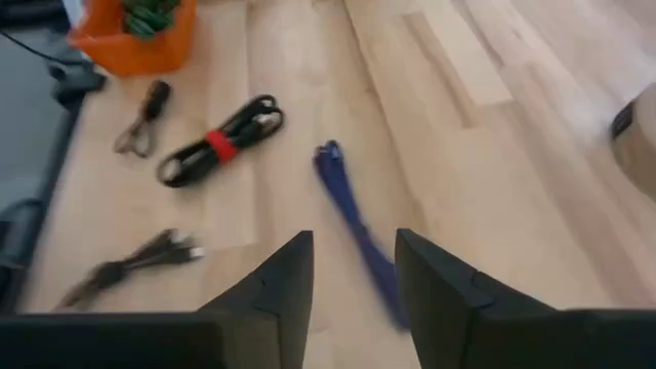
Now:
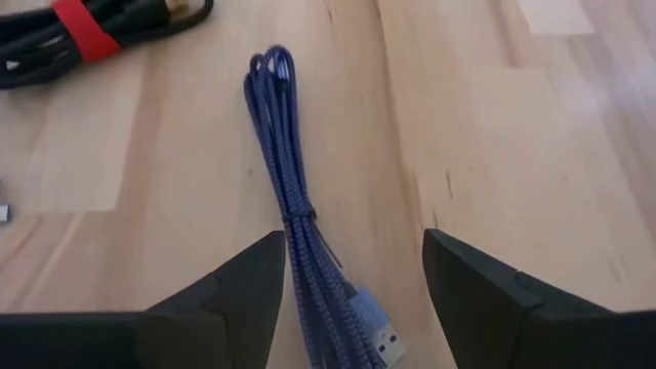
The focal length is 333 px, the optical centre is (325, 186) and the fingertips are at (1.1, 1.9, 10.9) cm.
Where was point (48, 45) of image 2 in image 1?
[197, 160]
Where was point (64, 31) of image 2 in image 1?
[208, 149]
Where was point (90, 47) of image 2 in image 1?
[223, 156]
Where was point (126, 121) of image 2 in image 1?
[250, 193]
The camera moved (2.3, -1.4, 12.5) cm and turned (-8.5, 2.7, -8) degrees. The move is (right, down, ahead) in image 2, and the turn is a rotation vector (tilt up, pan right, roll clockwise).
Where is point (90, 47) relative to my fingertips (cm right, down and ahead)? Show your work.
In image 1: (223, 156)
Lens distortion: small
With the camera's turn undone = (223, 156) rotated by (8.5, -2.7, 8) degrees = (211, 89)
Disparity in x = 211 − 90 = 121 px
Pixels from centre = 211 − 325 = -114 px
Depth = (focal length × move right − pixels from centre × move ahead) / disparity = (333 × 2.3 − (-114) × 12.5) / 121 = (765.9 − (-1425)) / 121 = 2190.9 / 121 = 18.1 cm
Right of the camera = (x − centre x) × depth / focal length = (90 − 325) × 18.1 / 333 = -12.8 cm
Down from the camera = (y − centre y) × depth / focal length = (47 − 186) × 18.1 / 333 = -7.6 cm
Offset = (right, down, depth) − fingertips = (-12.8, -7.6, 18.1) − (1.1, 1.9, 10.9) = (-13.9, -9.5, 7.2) cm
Between the fingers? no
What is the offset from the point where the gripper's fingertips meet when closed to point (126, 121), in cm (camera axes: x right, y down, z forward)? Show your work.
In image 1: (250, 193)
Lens distortion: small
With the camera's turn undone = (250, 193) rotated by (8.5, -2.7, 8) degrees = (236, 131)
Disparity in x = 236 − 126 = 110 px
Pixels from centre = 236 − 325 = -89 px
Depth = (focal length × move right − pixels from centre × move ahead) / disparity = (333 × 2.3 − (-89) × 12.5) / 110 = (765.9 − (-1112.5)) / 110 = 1878.4 / 110 = 17.1 cm
Right of the camera = (x − centre x) × depth / focal length = (126 − 325) × 17.1 / 333 = -10.2 cm
Down from the camera = (y − centre y) × depth / focal length = (121 − 186) × 17.1 / 333 = -3.3 cm
Offset = (right, down, depth) − fingertips = (-10.2, -3.3, 17.1) − (1.1, 1.9, 10.9) = (-11.3, -5.2, 6.2) cm
Between the fingers? no
